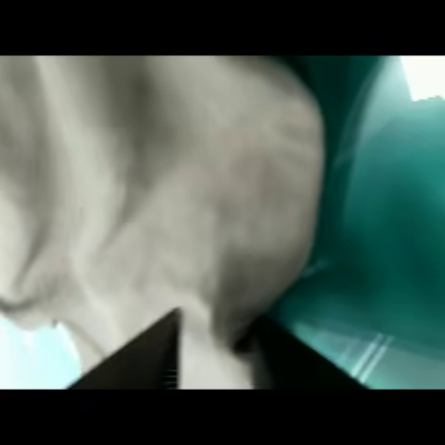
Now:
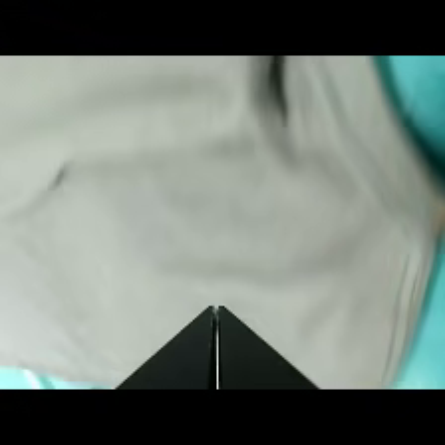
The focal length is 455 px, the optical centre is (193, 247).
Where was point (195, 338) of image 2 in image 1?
on the gripper
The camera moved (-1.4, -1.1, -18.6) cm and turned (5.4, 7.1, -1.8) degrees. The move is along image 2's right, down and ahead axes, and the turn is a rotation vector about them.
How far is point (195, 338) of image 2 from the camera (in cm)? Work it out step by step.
In image 1: it moves with the camera, so can't triangulate
Estimated depth ≈ 16.0 cm
